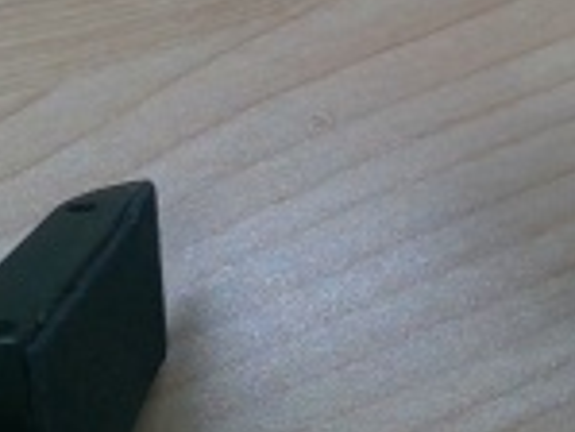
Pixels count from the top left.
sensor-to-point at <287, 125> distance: 5 inches.
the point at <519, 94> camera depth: 5 inches.
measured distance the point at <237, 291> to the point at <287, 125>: 1 inch.
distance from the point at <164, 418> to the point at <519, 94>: 3 inches.
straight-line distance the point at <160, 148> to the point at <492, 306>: 2 inches.
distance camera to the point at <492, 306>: 4 inches.
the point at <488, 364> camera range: 4 inches.
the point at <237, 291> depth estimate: 4 inches.
